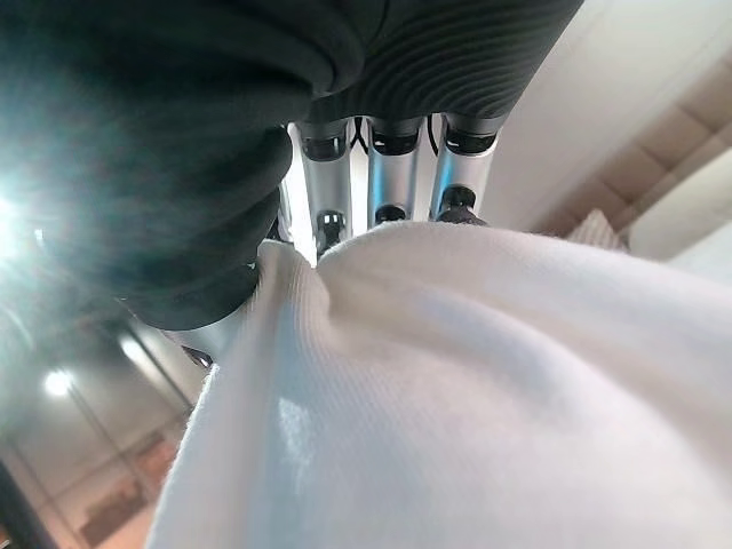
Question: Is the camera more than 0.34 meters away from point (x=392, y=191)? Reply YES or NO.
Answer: NO.

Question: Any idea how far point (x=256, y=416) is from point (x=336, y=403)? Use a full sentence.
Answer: Taking depth into account, point (x=256, y=416) and point (x=336, y=403) are 0.018 meters apart.

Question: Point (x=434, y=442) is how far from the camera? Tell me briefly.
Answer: In camera coordinates, point (x=434, y=442) has a depth of 0.066 meters.

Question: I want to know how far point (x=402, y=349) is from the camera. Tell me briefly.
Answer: The image puts point (x=402, y=349) at a depth of 0.084 meters.

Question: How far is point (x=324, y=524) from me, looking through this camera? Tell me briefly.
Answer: Point (x=324, y=524) has a depth from the camera of 0.061 meters.

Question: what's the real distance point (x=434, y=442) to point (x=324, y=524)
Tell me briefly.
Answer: The distance from point (x=434, y=442) to point (x=324, y=524) is 0.024 meters.

